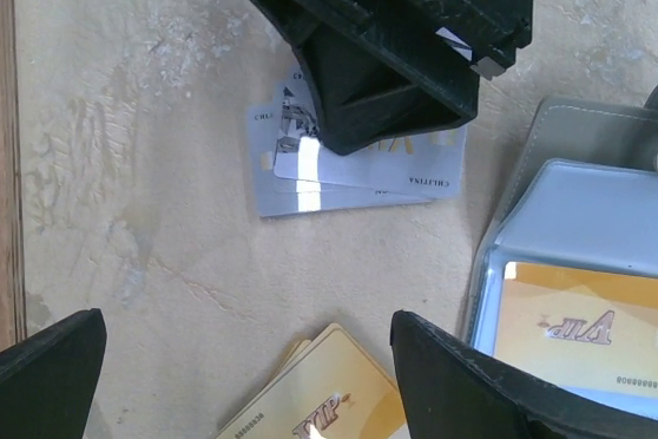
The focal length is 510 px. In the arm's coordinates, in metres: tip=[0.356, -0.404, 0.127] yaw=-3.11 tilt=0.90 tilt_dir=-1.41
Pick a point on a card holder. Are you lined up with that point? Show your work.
Card holder: pixel (633, 196)
Going straight down, the gripper lands at: (286, 299)
Gap right in the picture ≈ 0.142 m
Gap up in the picture ≈ 0.046 m
Picture right, in the arm's axes = (cos(yaw), sin(yaw)) = (cos(-3.11), sin(-3.11)) = (-1.000, -0.032)
Picture up, in the arm's axes = (-sin(yaw), cos(yaw)) = (0.032, -1.000)
Move = gap right * picture right + gap up * picture up = 0.142 * (-1.000, -0.032) + 0.046 * (0.032, -1.000) = (-0.141, -0.051) m
Goal = tip + move = (0.356, -0.404) + (-0.141, -0.051) = (0.215, -0.455) m
Length of the move = sqrt((-0.141)^2 + (-0.051)^2) = 0.150 m
Lined up (within 0.02 m)? 0.150 >= 0.02, so no
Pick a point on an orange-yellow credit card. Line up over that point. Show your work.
Orange-yellow credit card: pixel (596, 328)
Going straight down, the gripper lands at: (286, 299)
Gap right in the picture ≈ 0.144 m
Gap up in the picture ≈ -0.011 m
Picture right, in the arm's axes = (cos(yaw), sin(yaw)) = (cos(-3.11), sin(-3.11)) = (-1.000, -0.032)
Picture up, in the arm's axes = (-sin(yaw), cos(yaw)) = (0.032, -1.000)
Move = gap right * picture right + gap up * picture up = 0.144 * (-1.000, -0.032) + (-0.011) * (0.032, -1.000) = (-0.144, 0.006) m
Goal = tip + move = (0.356, -0.404) + (-0.144, 0.006) = (0.212, -0.398) m
Length of the move = sqrt((-0.144)^2 + 0.006^2) = 0.144 m
Lined up to begin with (within 0.02 m)? 0.144 >= 0.02, so no
